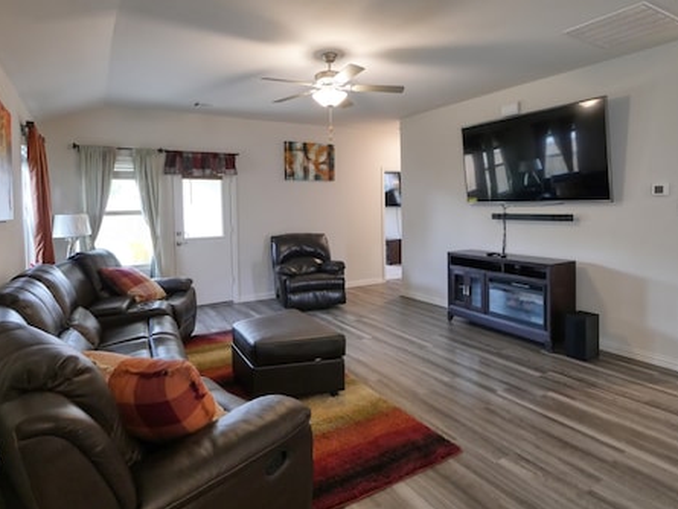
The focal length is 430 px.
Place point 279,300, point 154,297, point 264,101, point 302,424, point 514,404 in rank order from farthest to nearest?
point 279,300, point 264,101, point 154,297, point 514,404, point 302,424

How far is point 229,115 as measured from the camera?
5667 millimetres

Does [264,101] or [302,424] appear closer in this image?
[302,424]

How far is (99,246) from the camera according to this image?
521 centimetres

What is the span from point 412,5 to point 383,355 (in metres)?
2.80

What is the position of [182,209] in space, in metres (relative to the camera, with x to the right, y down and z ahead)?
(-2.08, -0.62, 5.63)

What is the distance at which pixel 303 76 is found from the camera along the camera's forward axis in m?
3.96

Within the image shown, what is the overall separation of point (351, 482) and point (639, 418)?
1919 mm

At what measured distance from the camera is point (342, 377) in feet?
10.2

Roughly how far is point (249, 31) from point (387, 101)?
2427 millimetres

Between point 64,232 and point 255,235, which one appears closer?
point 64,232

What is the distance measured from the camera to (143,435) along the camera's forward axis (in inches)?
57.2

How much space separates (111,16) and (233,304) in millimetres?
4096

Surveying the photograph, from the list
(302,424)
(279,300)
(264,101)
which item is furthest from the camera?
(279,300)

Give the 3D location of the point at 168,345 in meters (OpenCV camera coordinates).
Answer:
(-1.14, 0.59, 2.92)

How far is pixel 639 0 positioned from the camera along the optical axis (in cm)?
256

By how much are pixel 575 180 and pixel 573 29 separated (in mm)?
1439

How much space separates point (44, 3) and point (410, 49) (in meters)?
2.44

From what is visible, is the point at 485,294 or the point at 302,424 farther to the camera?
the point at 485,294

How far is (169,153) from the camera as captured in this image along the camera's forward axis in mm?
5390

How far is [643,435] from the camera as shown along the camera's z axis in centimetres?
262

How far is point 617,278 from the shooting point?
3.85 m

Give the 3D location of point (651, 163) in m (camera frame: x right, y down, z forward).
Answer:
(2.59, -0.77, 3.53)
